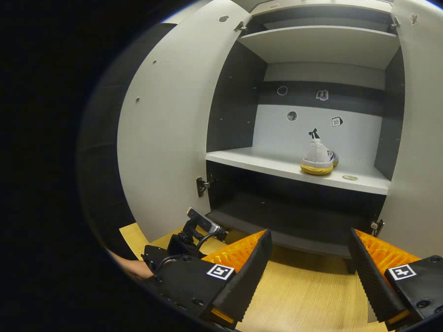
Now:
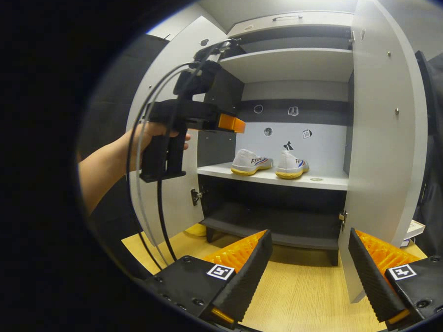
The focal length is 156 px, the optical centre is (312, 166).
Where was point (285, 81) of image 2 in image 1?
[315, 63]
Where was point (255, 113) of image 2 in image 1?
[278, 95]
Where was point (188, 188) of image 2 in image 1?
[193, 176]
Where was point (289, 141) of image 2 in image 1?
[315, 128]
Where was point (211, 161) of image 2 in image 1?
[224, 146]
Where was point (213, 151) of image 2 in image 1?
[227, 134]
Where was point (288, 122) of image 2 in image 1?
[315, 107]
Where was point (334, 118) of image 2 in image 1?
[368, 107]
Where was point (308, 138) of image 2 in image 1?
[337, 126]
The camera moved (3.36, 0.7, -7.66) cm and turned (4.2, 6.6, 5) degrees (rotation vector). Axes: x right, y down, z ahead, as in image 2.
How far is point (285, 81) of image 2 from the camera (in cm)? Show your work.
In image 1: (315, 63)
Lens distortion: too large to triangulate
Depth by eye ≈ 59.0 cm
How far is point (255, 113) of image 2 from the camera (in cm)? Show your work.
In image 1: (278, 95)
Lens distortion: too large to triangulate
Depth by eye ≈ 61.5 cm
